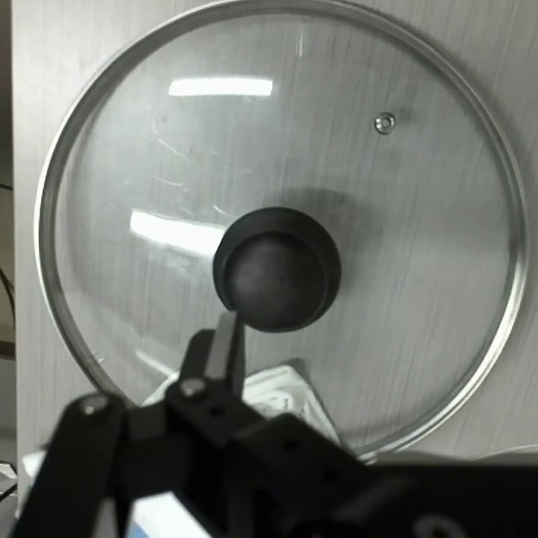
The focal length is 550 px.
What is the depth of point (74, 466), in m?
0.091
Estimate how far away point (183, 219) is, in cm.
28.4
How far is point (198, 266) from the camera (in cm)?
29.3
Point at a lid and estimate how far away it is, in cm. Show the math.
Pixel: (279, 184)
Edge pixels: (48, 159), (524, 267)
Size in the image = sqrt((524 - 48)^2 + (267 - 159)^2) = 488 px
True size: about 24.4 cm
Distance = focal length * true size / size in the image = 550 * 24.4 / 488 = 27.5 cm
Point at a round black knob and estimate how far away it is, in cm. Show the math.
Pixel: (276, 262)
Edge pixels: (229, 228), (326, 310)
Size in the image = sqrt((326 - 229)^2 + (310 - 228)^2) = 127 px
True size: about 5.5 cm
Distance = focal length * true size / size in the image = 550 * 5.5 / 127 = 23.8 cm
